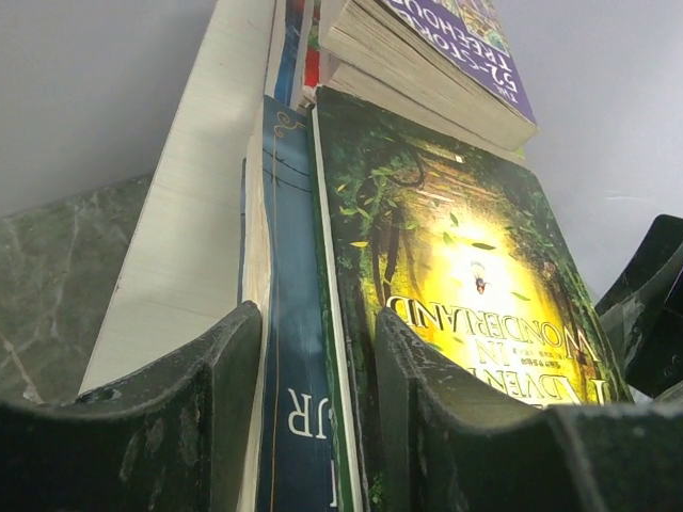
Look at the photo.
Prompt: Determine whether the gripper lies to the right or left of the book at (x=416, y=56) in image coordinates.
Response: Left

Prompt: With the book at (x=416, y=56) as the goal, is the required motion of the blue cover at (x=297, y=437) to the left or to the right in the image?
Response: Right

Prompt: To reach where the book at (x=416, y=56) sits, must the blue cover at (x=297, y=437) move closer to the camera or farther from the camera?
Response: Farther

